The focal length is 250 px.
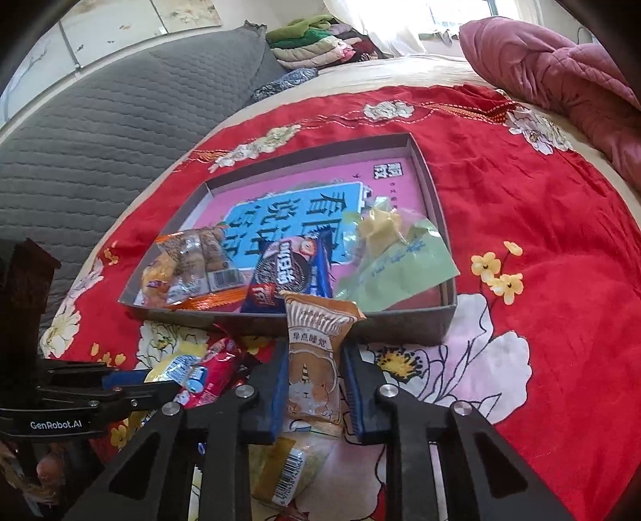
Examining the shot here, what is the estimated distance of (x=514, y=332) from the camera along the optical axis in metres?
0.099

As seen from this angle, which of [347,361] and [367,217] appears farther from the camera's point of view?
[367,217]

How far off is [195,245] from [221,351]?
3.51 inches

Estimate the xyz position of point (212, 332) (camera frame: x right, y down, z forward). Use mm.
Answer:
(-81, 39, 173)

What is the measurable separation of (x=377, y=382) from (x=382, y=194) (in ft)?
0.588

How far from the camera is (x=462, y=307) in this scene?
0.421 feet

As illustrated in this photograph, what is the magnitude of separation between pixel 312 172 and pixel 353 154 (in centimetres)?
5.5

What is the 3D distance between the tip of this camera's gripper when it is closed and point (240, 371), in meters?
0.055

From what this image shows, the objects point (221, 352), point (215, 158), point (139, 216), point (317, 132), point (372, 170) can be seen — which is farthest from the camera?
point (215, 158)

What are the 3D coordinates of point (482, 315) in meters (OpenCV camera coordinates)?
(0.095, 0.020, 0.119)

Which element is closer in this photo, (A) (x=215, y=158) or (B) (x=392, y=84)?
(A) (x=215, y=158)

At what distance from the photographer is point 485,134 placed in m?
0.226

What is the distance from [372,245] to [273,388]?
0.100 meters

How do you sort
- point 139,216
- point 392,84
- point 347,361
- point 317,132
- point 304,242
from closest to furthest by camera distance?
point 347,361 < point 304,242 < point 317,132 < point 139,216 < point 392,84

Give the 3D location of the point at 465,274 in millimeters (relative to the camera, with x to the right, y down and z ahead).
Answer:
(96, -4, 140)

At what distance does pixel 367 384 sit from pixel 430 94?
50.6 cm

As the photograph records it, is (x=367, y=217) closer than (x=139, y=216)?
Yes

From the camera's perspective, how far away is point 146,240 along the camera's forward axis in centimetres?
31.8

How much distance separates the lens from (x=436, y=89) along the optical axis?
0.318 m

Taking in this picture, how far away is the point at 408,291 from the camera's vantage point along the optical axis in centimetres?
11.6

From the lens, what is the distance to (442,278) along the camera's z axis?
10.9 centimetres

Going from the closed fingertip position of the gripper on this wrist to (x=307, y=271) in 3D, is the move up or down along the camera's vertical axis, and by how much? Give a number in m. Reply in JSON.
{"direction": "up", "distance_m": 0.042}

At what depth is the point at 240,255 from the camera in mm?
222

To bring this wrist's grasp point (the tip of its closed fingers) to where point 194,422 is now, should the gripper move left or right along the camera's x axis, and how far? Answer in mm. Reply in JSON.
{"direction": "left", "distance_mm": 42}

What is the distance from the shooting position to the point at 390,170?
9.33 inches

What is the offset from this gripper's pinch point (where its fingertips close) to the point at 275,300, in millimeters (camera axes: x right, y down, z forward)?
(-27, -24, 17)

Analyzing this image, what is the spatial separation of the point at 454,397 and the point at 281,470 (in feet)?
0.292
